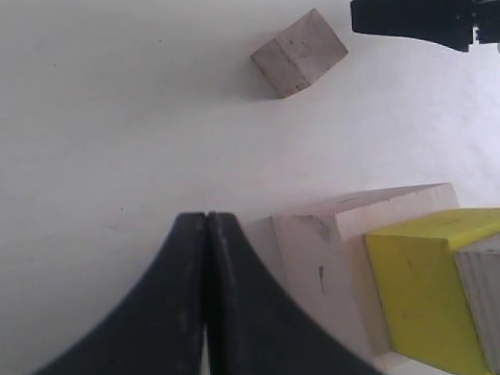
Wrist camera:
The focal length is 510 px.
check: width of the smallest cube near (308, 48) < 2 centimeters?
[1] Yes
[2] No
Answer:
2
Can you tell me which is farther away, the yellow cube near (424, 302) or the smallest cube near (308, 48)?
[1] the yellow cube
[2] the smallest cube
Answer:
2
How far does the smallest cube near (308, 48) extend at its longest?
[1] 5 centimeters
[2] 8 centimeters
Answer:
1
